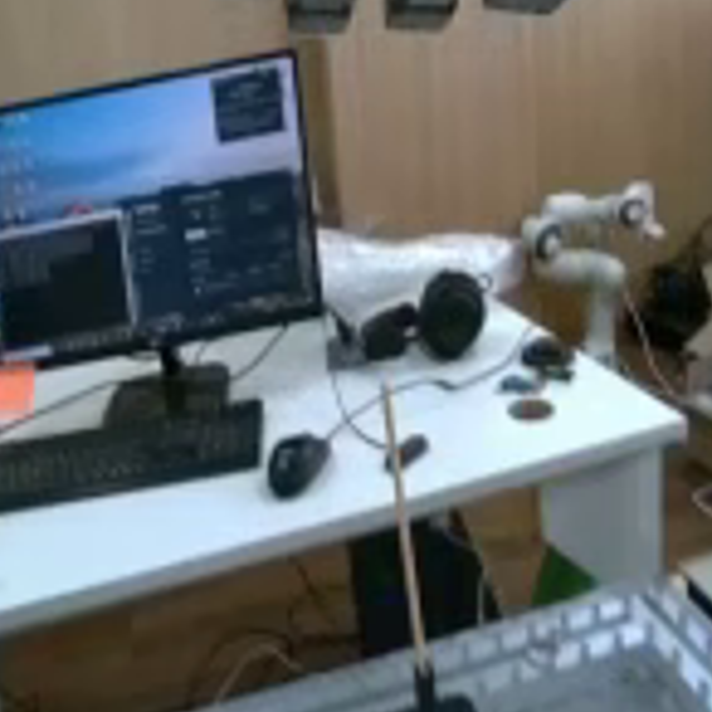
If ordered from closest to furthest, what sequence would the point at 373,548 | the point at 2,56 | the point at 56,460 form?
the point at 56,460, the point at 373,548, the point at 2,56

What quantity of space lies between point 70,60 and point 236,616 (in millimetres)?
1842

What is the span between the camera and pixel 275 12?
276.1 centimetres

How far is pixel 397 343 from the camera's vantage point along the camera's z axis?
112.1cm

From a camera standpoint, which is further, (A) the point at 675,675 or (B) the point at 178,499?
(B) the point at 178,499

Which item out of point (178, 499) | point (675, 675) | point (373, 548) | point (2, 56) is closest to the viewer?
point (675, 675)

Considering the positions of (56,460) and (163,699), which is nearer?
(56,460)

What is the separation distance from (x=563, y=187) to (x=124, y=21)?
1951 mm

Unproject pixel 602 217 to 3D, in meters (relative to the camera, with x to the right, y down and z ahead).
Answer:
(0.977, -0.422, 2.736)

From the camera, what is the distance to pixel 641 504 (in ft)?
2.902

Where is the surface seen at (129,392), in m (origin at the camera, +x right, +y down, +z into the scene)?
(-0.387, 0.047, 1.116)

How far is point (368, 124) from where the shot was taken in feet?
8.628

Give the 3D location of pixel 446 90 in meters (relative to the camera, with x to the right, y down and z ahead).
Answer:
(0.359, -0.806, 2.675)

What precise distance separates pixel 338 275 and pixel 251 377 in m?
0.199

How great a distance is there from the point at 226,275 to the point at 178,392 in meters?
0.170

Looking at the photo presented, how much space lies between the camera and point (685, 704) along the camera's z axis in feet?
1.422

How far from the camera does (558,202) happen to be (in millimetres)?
2701

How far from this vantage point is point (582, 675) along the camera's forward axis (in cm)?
46.1

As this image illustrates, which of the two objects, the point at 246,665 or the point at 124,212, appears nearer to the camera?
the point at 124,212

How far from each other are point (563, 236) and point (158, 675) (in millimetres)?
2092

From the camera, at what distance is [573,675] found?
46.2 centimetres

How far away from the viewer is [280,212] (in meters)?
1.049

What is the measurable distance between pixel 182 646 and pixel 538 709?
1569 mm
